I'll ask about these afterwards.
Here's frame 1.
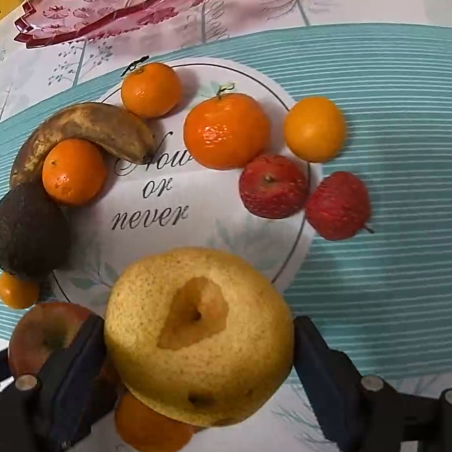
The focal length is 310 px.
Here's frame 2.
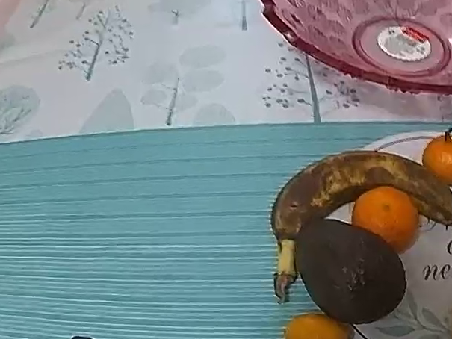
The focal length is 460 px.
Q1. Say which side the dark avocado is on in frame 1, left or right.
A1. left

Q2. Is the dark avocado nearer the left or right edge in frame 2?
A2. right

